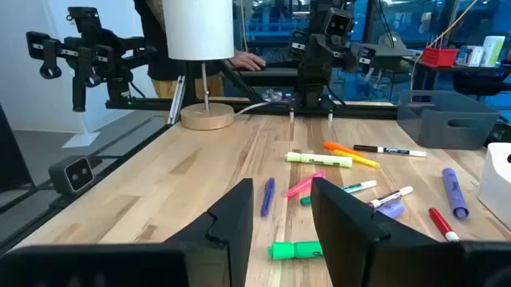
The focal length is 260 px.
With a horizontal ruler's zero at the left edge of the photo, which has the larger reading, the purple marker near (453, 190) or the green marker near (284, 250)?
the purple marker
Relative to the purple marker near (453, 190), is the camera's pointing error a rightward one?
no
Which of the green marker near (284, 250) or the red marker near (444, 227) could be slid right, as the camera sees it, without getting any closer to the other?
the red marker
